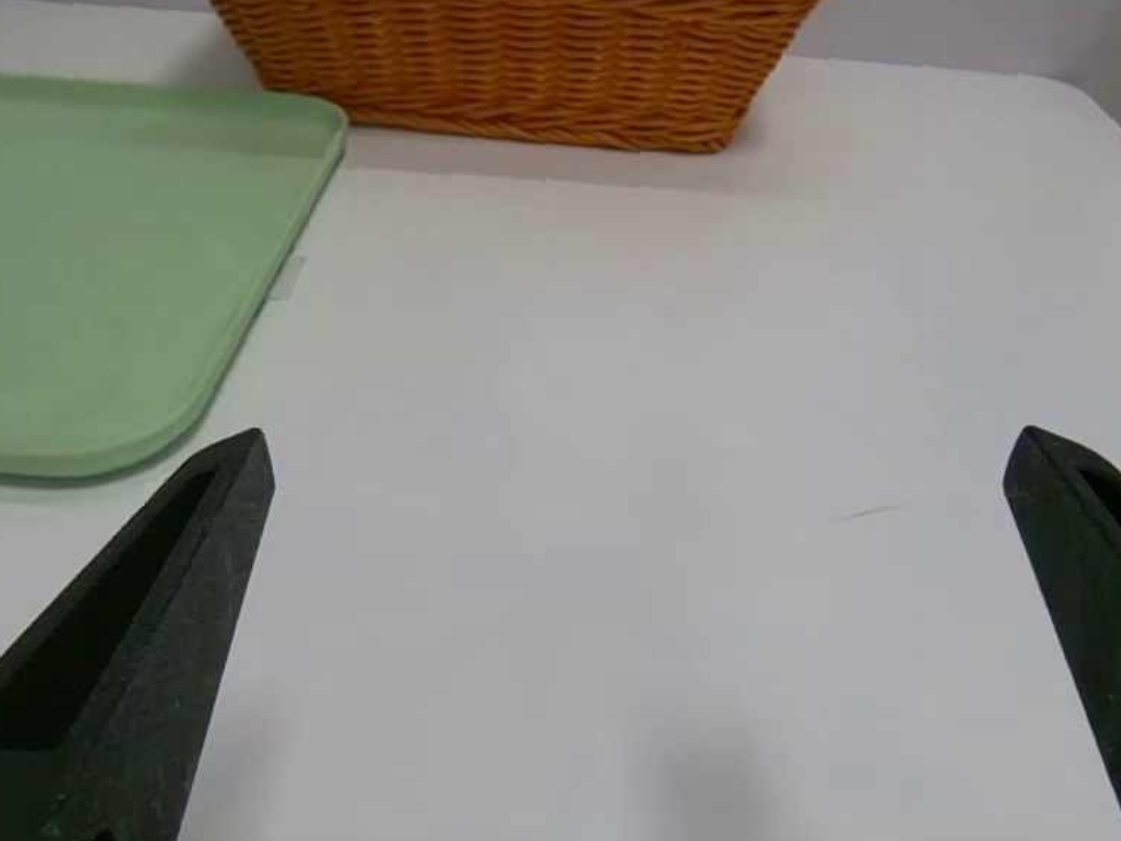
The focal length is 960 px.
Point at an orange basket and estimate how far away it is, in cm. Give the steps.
Location: (562, 53)
Opposite edges: (248, 57), (778, 57)
Span in pixels = 778 - 248 = 530 px
Physical span ≈ 23.4 cm
Distance from the camera = focal length · physical span / span in pixels = 960 · 23.4 / 530 = 42.4 cm
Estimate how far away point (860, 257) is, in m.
0.38
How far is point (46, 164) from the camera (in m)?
0.39
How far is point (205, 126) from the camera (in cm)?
43.0
